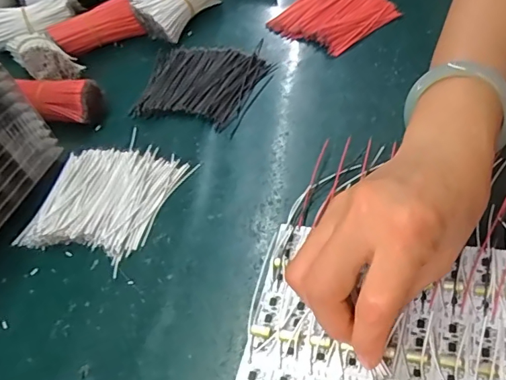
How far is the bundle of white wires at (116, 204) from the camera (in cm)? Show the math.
Edges: (13, 245), (197, 166)
Actual span ≈ 14.8 cm
Apparent span = sqrt((197 - 13)^2 + (245 - 166)^2) = 200 px
Focal length ≈ 470 px
Depth = focal length * actual span / apparent span = 470 * 14.8 / 200 = 34.8 cm
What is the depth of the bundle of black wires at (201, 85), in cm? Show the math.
Edges: (132, 115), (272, 67)
Actual span ≈ 13.1 cm
Apparent span = sqrt((272 - 132)^2 + (115 - 67)^2) = 148 px
Depth = focal length * actual span / apparent span = 470 * 13.1 / 148 = 41.6 cm
